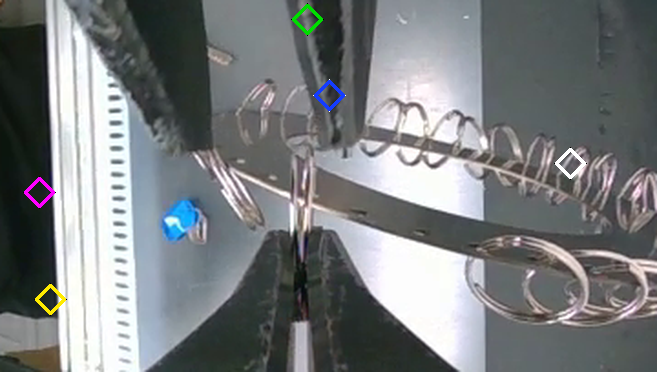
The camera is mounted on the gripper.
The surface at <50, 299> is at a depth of 100.8 centimeters.
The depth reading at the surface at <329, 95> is 10.9 centimeters.
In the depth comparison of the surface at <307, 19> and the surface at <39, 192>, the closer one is the surface at <307, 19>.
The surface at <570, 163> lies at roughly 40.7 centimeters from the camera.
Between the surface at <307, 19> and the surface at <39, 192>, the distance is 90.9 centimeters.
